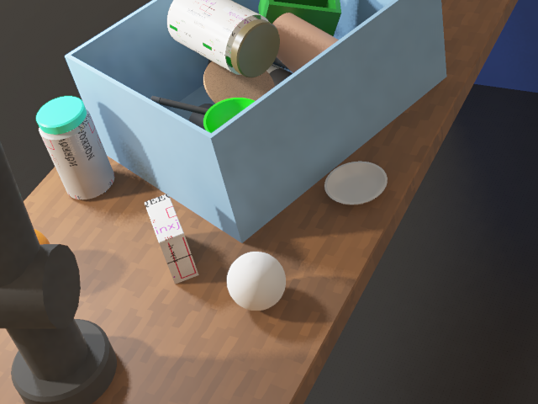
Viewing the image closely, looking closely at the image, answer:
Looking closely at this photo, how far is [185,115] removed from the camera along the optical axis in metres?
1.356

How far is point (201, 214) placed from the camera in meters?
1.191

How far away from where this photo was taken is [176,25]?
1222 millimetres

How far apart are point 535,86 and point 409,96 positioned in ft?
5.155

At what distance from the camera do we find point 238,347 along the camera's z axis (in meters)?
1.030

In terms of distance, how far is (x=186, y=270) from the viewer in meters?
1.109

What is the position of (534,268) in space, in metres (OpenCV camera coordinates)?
(0.643, 0.160, 2.253)

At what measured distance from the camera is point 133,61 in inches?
50.92

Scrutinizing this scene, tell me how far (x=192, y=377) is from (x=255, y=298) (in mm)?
109

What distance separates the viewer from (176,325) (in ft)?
3.512

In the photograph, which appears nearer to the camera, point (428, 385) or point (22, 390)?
point (22, 390)

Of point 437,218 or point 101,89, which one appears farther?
point 437,218

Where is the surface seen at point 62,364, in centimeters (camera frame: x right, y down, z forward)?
(-21.9, 17.2, 98.6)

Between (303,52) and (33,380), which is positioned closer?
(33,380)

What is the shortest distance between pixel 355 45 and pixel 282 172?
7.12 inches

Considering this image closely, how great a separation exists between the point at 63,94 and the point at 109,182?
6.615 ft

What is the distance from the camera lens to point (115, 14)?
3.517 metres
